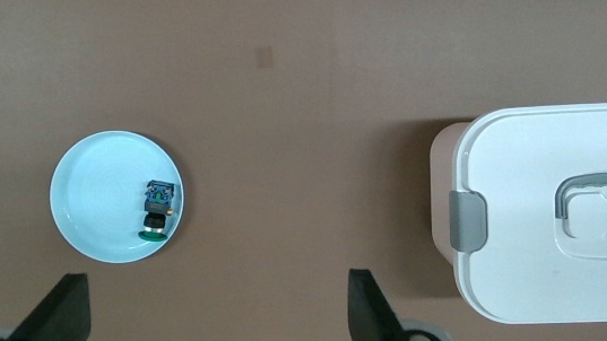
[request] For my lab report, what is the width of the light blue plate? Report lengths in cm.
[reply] 18.5 cm
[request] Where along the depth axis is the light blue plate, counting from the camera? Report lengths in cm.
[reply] 61.6 cm
